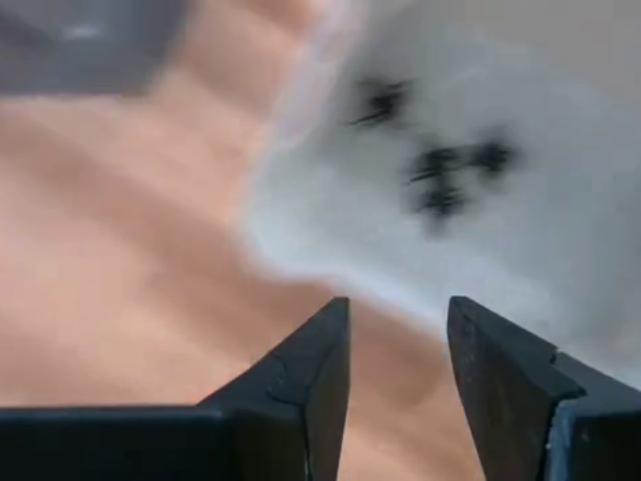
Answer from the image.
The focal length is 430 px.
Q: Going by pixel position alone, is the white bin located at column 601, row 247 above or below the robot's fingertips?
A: Above.
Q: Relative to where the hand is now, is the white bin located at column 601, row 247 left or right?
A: Right.
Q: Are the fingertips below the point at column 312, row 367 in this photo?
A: No.
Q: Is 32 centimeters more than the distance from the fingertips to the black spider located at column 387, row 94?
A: Yes.
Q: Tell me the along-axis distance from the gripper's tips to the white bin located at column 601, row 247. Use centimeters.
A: 12.0 centimeters.
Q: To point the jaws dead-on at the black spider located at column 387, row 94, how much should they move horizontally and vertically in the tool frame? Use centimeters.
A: 0.1 centimeters right, 4.8 centimeters up.
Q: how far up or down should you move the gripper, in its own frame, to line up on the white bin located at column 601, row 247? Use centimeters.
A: 2.9 centimeters down.
